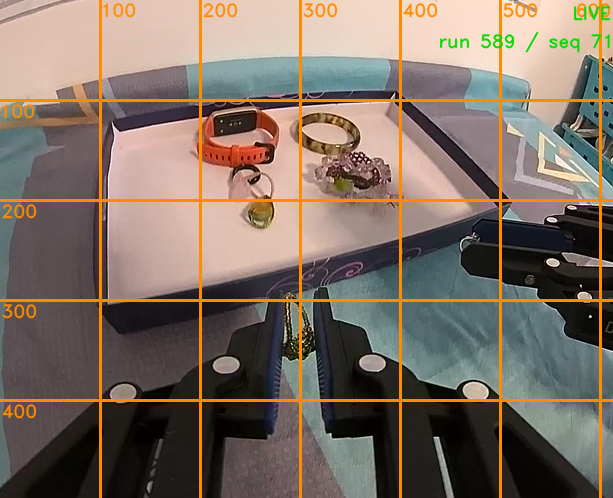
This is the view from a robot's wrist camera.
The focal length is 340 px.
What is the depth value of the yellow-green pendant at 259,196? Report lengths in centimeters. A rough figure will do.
24
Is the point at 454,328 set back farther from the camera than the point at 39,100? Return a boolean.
false
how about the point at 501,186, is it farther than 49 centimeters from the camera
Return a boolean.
false
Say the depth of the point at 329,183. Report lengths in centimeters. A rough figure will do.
26
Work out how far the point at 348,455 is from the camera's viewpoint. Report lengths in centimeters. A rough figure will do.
14
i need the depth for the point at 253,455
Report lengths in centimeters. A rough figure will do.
14
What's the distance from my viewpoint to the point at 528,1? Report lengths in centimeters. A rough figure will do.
37
